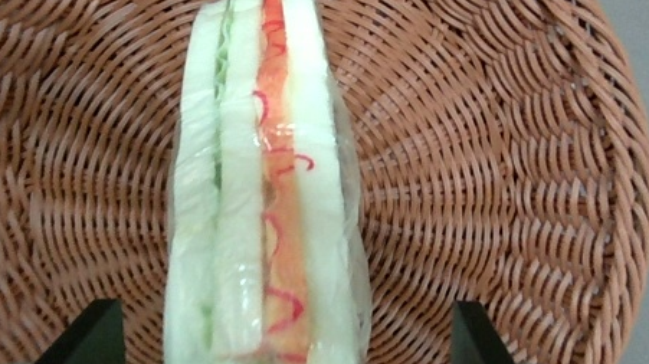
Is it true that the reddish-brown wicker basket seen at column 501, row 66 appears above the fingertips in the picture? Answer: Yes.
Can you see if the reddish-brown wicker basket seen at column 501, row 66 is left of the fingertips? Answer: No.
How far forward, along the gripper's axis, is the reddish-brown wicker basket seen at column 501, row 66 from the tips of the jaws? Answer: 0.083 meters.
